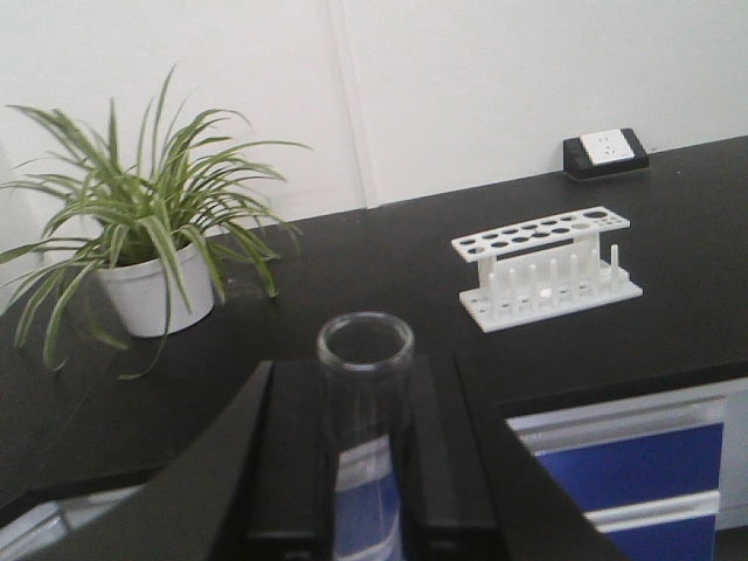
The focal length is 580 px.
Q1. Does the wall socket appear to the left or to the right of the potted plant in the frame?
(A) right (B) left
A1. (A)

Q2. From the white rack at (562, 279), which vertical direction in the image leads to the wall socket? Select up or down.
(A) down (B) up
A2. (B)

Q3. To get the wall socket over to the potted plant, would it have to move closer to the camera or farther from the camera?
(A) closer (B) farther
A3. (A)

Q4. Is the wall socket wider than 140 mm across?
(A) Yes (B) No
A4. (B)

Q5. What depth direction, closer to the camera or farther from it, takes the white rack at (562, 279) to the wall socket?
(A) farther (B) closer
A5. (A)

